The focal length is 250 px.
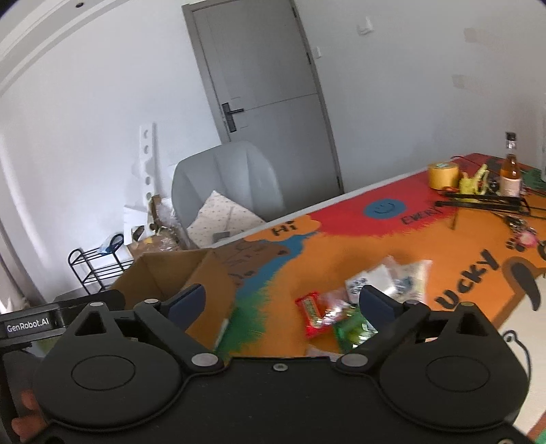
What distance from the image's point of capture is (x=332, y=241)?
17.92 inches

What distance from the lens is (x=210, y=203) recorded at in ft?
3.48

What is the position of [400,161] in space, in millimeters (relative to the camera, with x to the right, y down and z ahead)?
(644, -349, 1238)

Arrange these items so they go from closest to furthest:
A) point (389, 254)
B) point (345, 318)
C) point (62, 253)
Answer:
1. point (345, 318)
2. point (389, 254)
3. point (62, 253)

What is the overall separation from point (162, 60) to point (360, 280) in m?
1.99

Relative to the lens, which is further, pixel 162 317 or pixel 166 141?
pixel 166 141

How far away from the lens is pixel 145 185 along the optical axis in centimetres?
168.7

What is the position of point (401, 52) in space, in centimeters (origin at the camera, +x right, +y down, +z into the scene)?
(53.9, -77.6, 85.2)

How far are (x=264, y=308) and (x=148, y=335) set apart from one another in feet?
0.95

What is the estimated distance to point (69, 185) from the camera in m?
1.57

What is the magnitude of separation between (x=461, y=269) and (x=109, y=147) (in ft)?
7.04

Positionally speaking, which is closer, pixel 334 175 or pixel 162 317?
pixel 162 317

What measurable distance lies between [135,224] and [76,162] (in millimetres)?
812

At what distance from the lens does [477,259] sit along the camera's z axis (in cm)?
29.2

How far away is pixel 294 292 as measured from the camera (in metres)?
0.36

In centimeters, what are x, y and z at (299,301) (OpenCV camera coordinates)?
(2.5, 9.7, 32.0)

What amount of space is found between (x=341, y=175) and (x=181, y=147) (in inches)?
51.80

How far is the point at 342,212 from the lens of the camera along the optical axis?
54.5 cm

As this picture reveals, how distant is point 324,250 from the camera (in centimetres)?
43.8

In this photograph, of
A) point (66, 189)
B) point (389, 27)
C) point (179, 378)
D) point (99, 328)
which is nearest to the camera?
point (179, 378)

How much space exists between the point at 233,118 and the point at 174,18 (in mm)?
998

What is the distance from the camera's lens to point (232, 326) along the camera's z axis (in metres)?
0.33
